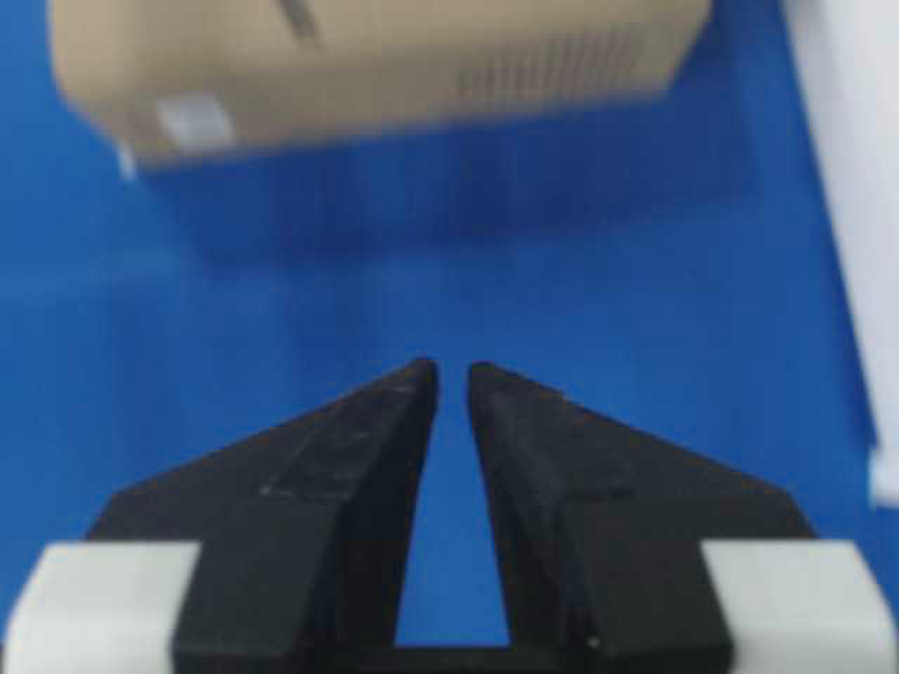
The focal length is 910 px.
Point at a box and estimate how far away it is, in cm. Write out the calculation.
Pixel: (378, 58)
Opposite edges: (58, 82), (666, 82)
Size in the image = 666 - 58 = 608 px
Actual size ≈ 20.9 cm
Distance = focal length * actual size / size in the image = 910 * 20.9 / 608 = 31.3 cm
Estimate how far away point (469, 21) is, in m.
0.284
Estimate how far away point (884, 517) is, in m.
0.325
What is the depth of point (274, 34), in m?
0.282
